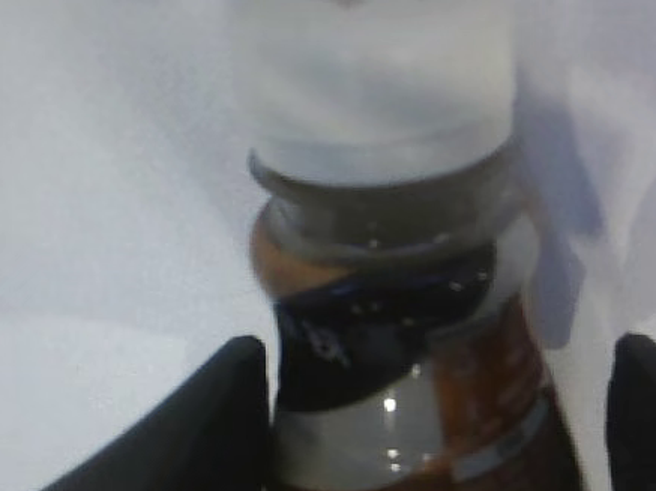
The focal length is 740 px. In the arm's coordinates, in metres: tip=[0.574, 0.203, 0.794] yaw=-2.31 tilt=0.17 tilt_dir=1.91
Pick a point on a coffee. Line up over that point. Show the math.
Coffee: at (397, 385)
Where the gripper would land: (439, 389)
Error right in the picture ≈ -0.003 m
Error up in the picture ≈ 0.026 m
Picture right, in the arm's axes = (cos(yaw), sin(yaw)) = (cos(-2.31), sin(-2.31)) = (-0.674, -0.739)
Picture up, in the arm's axes = (-sin(yaw), cos(yaw)) = (0.739, -0.674)
Move = error right * picture right + error up * picture up = -0.003 * (-0.674, -0.739) + 0.026 * (0.739, -0.674) = (0.021, -0.015) m
Target = tip + move = (0.574, 0.203) + (0.021, -0.015) = (0.595, 0.188) m
Length of the move = sqrt(0.021^2 + (-0.015)^2) = 0.026 m
Lined up to begin with (within 0.02 m)? 0.026 >= 0.02, so no
